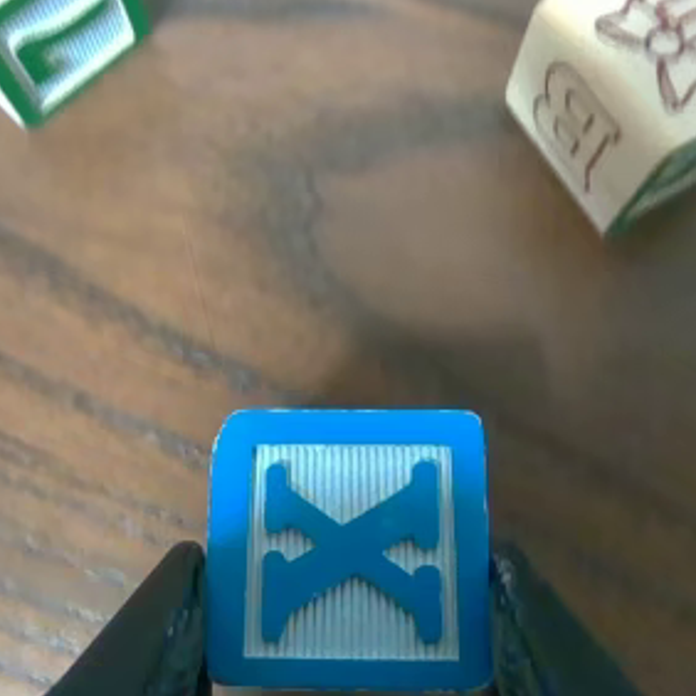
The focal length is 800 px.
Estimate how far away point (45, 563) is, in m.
0.121
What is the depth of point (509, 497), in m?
0.124
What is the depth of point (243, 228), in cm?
13.6
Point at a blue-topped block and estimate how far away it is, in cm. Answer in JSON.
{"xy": [349, 489], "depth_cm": 8.8}
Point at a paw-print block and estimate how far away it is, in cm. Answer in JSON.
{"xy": [667, 60], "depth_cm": 11.1}
